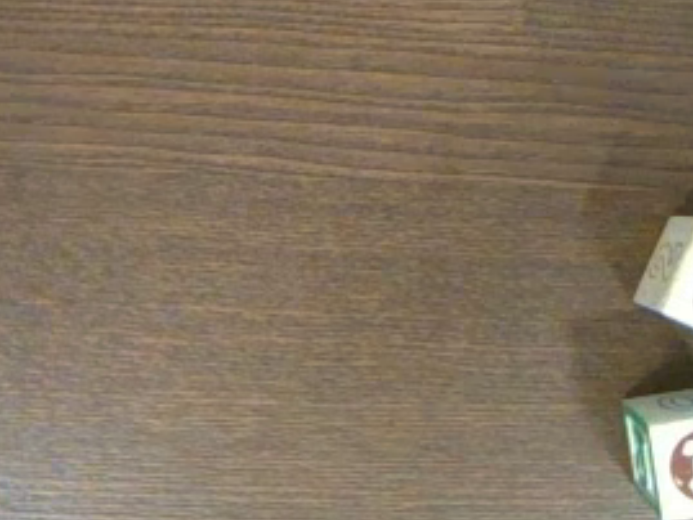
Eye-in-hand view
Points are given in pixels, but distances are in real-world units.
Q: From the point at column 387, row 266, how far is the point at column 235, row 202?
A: about 5.4 cm
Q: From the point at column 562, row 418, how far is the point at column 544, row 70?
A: about 11.4 cm
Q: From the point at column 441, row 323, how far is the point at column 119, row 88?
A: about 13.2 cm
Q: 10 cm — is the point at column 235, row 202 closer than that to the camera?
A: nope
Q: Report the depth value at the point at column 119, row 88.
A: about 27.7 cm
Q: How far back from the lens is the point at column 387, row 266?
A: about 27.5 cm
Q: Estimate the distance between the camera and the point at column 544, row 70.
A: about 26.8 cm
